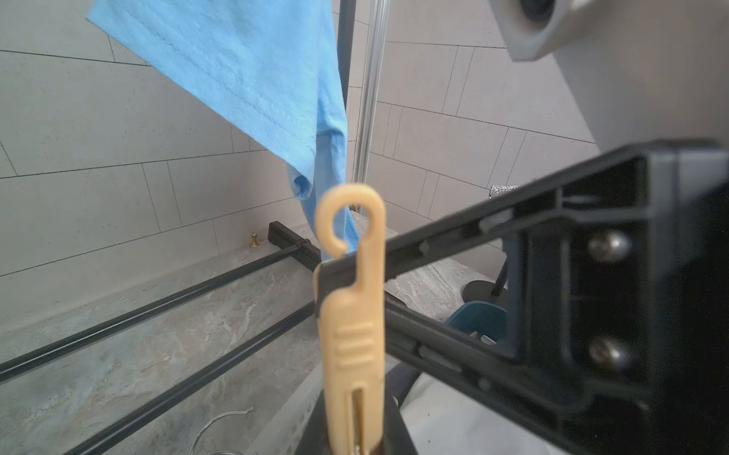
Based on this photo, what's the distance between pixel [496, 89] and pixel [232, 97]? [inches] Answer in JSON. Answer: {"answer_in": 24.3}
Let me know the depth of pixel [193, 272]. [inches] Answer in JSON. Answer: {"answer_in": 19.8}
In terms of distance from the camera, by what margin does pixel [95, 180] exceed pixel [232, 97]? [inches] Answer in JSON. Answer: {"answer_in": 9.2}
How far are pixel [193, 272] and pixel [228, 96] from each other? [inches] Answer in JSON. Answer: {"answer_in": 17.9}
